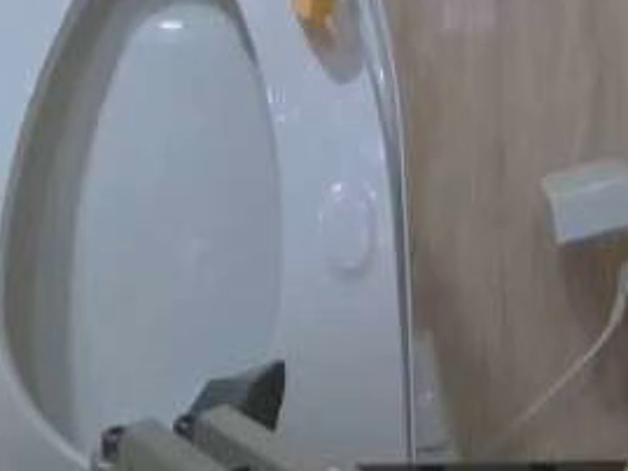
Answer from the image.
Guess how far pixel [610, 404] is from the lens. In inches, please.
34.7in.
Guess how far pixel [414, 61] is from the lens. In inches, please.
34.0in.
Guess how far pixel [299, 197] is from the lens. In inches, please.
21.5in.
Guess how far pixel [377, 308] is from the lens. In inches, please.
20.8in.
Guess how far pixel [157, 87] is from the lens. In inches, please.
24.8in.
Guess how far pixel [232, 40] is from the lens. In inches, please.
24.4in.
